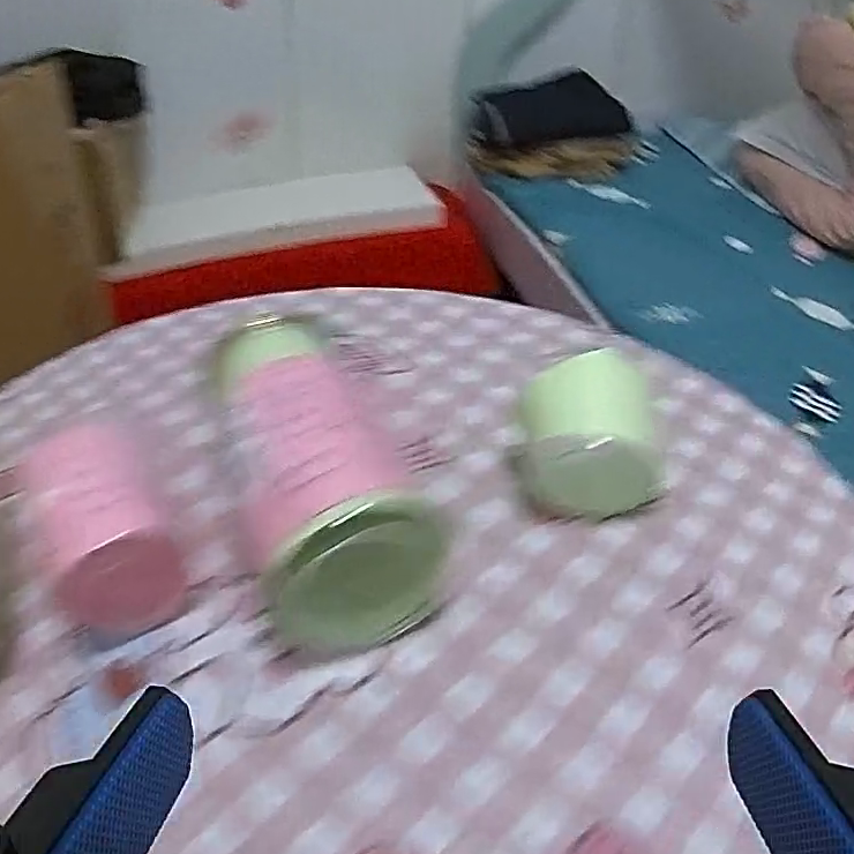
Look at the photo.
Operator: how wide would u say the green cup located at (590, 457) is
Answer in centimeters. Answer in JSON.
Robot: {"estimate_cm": 6}
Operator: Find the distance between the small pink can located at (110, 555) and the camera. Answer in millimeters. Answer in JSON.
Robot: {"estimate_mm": 222}
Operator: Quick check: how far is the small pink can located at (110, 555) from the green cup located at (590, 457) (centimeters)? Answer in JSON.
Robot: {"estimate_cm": 18}
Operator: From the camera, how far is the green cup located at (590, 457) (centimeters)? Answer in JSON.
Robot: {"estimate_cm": 27}
